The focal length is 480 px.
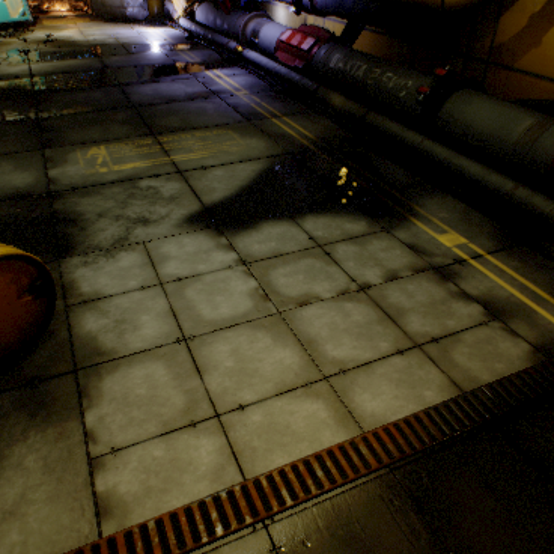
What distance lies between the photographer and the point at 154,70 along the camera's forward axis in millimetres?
10450

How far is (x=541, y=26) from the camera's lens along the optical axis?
599 cm

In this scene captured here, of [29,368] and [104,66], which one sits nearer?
[29,368]

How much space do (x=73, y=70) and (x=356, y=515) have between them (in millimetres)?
10892

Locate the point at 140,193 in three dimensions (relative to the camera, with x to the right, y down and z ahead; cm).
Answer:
(-154, -94, 549)

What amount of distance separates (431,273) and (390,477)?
2080 mm

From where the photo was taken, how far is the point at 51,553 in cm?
227

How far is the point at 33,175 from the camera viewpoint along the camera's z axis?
5.90 meters

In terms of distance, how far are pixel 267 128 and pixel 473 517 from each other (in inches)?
241

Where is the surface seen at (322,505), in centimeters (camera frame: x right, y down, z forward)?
(24, 118, 246)

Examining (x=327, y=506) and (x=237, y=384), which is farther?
(x=237, y=384)

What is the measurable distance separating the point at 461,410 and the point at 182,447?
1.69 meters

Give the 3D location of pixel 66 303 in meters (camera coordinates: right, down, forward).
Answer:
(-1.67, 0.21, 3.84)

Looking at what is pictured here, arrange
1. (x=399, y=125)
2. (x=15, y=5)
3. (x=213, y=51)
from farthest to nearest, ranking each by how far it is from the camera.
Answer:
1. (x=15, y=5)
2. (x=213, y=51)
3. (x=399, y=125)

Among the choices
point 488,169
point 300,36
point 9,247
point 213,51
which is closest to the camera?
point 9,247

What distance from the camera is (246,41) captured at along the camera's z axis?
11.4m

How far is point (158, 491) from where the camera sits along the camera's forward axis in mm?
2525

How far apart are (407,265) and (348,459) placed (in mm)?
2109

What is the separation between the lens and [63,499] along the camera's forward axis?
8.18 feet

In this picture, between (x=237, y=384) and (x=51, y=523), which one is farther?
(x=237, y=384)

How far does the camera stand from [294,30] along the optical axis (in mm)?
9547

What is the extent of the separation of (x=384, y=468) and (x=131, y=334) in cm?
200

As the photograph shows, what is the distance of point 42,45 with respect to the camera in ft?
41.5
